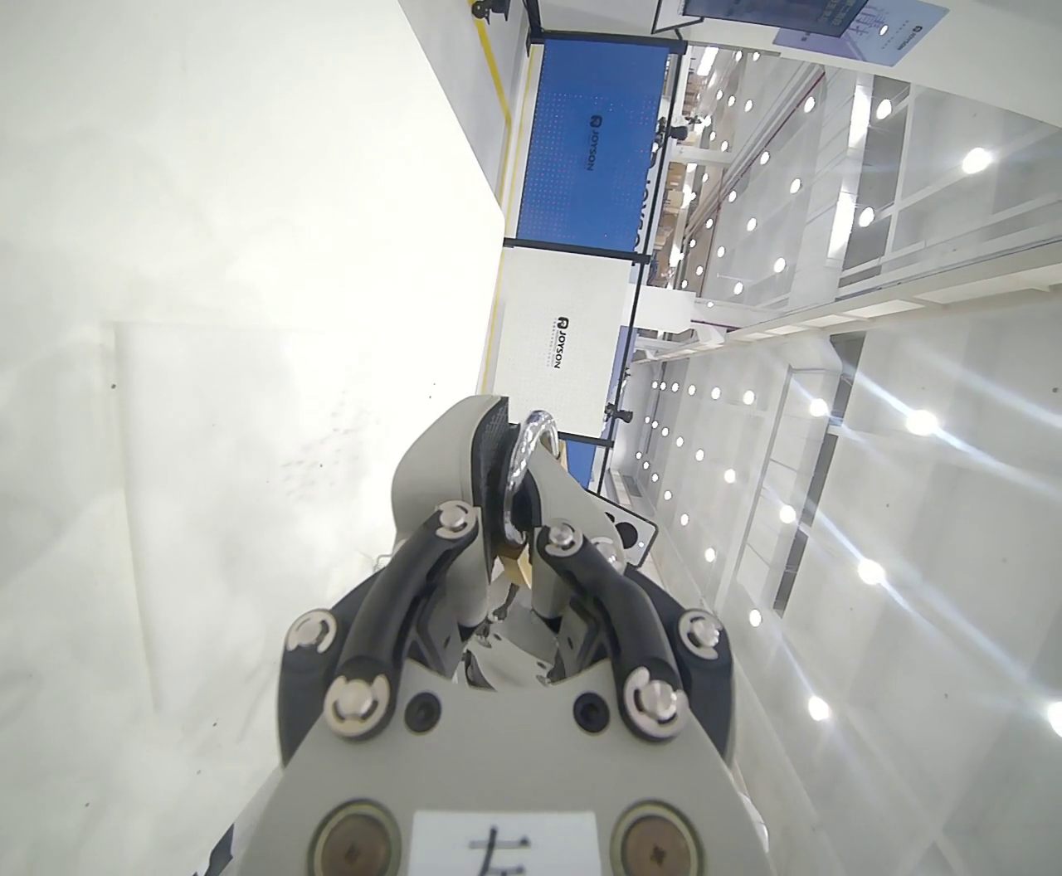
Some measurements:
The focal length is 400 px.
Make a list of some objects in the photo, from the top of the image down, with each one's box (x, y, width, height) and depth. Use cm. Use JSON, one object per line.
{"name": "blue partition panel", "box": [517, 39, 152, 212], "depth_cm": 278.0}
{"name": "white partition panel", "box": [494, 248, 136, 188], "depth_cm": 304.0}
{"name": "ceiling light", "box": [905, 410, 34, 26], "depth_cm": 340.7}
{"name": "ceiling light", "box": [857, 558, 28, 27], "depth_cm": 365.9}
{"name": "ceiling light", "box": [807, 696, 24, 26], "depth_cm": 387.0}

